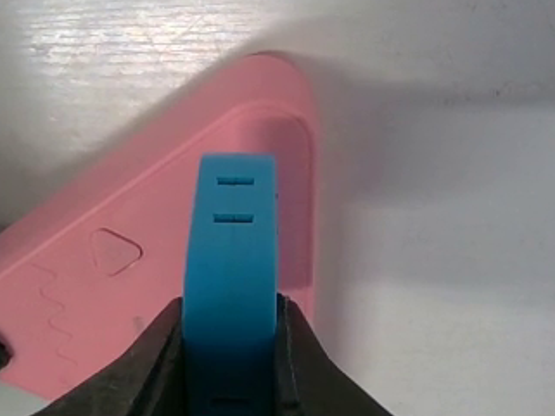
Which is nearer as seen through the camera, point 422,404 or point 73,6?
point 73,6

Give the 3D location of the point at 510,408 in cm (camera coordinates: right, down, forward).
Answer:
(8.7, 7.5, 25.3)

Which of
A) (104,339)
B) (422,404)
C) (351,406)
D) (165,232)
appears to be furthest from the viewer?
(422,404)

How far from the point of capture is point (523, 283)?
0.22 metres

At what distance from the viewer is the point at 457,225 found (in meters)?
0.21

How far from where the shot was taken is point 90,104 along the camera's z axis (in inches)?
8.15

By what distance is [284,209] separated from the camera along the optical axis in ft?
0.59

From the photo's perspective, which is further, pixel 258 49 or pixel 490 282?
pixel 490 282

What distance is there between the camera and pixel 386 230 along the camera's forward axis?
8.58 inches

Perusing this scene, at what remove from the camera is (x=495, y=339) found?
23.6cm

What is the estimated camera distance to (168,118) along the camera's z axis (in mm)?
191

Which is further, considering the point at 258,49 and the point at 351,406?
the point at 258,49

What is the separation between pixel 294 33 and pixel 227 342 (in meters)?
0.10

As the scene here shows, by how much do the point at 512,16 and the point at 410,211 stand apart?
65 millimetres

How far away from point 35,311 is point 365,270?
0.11 meters

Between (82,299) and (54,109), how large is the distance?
0.198 ft

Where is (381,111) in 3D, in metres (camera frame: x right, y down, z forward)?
(0.029, -0.028, 0.196)

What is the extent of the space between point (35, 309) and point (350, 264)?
0.10 m

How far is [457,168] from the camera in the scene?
20.3 cm

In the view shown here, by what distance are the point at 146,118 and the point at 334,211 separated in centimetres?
6.5

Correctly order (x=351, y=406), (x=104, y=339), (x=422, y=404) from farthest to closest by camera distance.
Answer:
(x=422, y=404)
(x=104, y=339)
(x=351, y=406)

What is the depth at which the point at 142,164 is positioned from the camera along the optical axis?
0.18m

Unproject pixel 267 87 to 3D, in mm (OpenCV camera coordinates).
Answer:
(-3, -30, 173)
